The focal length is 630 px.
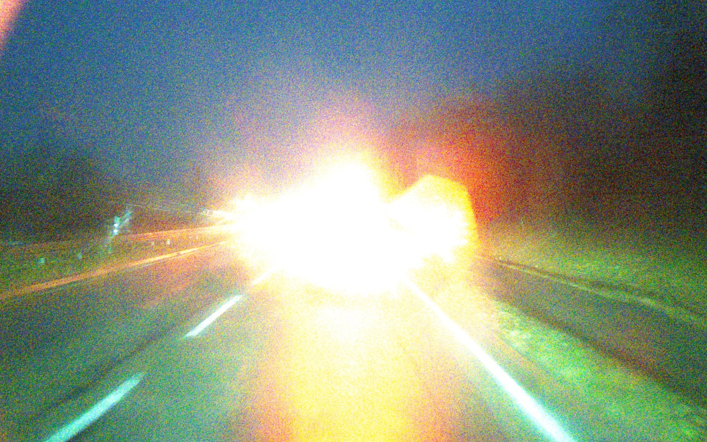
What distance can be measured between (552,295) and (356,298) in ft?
12.7

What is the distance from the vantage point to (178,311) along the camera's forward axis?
1019 centimetres

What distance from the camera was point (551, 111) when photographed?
25.8 meters

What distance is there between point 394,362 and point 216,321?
3.35 meters

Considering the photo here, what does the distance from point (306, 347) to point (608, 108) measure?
2019 cm

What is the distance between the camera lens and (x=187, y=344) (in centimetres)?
768

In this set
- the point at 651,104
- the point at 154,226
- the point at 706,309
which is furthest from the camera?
the point at 154,226

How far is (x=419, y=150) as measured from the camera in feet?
176

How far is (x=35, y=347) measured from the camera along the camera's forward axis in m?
7.25

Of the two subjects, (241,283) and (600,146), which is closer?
(241,283)

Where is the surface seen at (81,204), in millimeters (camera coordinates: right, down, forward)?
(-16950, -973, 39377)

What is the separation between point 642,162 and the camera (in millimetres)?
19052

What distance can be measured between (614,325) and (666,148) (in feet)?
34.3

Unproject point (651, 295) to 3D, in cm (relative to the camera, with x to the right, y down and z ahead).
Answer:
(612, 146, 1274)

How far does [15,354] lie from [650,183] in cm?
1621

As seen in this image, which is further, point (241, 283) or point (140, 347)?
point (241, 283)

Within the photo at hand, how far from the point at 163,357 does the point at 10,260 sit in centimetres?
639

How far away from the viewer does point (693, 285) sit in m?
12.2

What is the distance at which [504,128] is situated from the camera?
3650cm

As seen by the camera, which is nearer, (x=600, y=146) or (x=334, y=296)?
(x=334, y=296)

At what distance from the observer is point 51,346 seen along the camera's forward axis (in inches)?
281

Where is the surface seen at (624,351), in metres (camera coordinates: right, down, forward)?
(2.92, 1.34, 6.68)

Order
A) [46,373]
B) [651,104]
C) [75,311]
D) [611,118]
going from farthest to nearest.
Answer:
[611,118]
[651,104]
[75,311]
[46,373]
